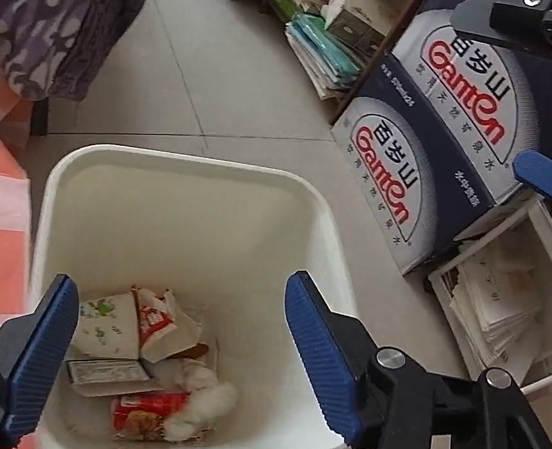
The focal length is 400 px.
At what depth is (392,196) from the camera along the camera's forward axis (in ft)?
2.483

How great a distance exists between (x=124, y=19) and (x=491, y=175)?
0.608 m

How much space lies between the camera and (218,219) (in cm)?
34.6

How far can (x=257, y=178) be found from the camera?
325 mm

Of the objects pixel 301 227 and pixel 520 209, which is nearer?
pixel 301 227

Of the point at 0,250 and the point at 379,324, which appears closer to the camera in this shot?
the point at 0,250

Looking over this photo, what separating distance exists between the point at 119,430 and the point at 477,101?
27.48 inches

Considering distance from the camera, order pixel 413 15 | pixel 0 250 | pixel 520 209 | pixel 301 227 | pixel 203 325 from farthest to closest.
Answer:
pixel 413 15 → pixel 520 209 → pixel 203 325 → pixel 301 227 → pixel 0 250

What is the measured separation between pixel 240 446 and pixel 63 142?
1.669 ft

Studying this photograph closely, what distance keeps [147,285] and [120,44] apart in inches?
23.02

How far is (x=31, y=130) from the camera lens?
51.3cm

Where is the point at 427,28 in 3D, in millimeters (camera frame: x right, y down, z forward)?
(303, -347, 639)

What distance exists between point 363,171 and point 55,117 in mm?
606

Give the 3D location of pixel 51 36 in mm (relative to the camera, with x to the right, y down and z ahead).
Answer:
(-230, -199, 333)

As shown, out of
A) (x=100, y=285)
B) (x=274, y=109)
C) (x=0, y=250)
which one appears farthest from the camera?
(x=274, y=109)

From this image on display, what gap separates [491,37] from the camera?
104 mm

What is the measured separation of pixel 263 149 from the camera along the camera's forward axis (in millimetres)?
755

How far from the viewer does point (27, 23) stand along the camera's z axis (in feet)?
0.998

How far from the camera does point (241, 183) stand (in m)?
0.322

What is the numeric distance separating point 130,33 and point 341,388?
89.7 centimetres

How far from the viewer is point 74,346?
39.1 centimetres

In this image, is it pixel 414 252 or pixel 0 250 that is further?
pixel 414 252

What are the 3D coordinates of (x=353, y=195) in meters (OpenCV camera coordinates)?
(0.161, -0.056, 0.808)
